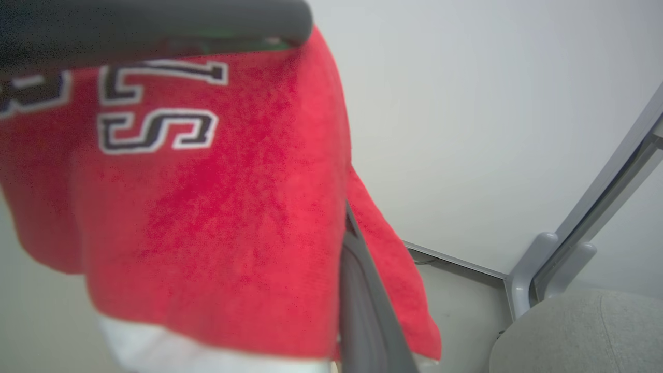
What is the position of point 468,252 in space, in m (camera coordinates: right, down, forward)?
(0.362, 0.178, 0.652)

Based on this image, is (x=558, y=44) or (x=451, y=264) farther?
(x=451, y=264)

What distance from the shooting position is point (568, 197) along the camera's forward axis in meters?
0.491

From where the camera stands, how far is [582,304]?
0.318 meters

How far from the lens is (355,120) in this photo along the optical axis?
583 mm

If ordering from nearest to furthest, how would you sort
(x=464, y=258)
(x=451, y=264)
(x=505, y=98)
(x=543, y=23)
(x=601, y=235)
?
(x=543, y=23) < (x=505, y=98) < (x=601, y=235) < (x=464, y=258) < (x=451, y=264)

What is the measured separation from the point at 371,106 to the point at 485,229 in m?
0.399

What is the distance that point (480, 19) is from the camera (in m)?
0.408

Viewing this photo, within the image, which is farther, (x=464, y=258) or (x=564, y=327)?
(x=464, y=258)

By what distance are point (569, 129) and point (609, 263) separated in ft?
1.128

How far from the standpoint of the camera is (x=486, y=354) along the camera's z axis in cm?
55.4

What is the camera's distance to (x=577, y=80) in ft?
1.302

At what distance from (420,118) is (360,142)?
5.78 inches

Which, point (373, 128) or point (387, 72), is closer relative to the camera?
point (387, 72)

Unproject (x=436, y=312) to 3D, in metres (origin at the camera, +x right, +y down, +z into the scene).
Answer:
(0.271, 0.324, 0.630)

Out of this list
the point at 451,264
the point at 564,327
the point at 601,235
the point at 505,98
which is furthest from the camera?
the point at 451,264

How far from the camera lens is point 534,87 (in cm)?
42.7

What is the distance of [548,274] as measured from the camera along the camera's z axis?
1.936 ft

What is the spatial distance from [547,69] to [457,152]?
20.1 cm

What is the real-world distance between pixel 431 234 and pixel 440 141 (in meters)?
0.262

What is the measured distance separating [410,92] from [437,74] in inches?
2.30

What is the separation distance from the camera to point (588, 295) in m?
0.326

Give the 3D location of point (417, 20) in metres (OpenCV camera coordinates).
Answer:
(0.157, -0.293, 0.445)
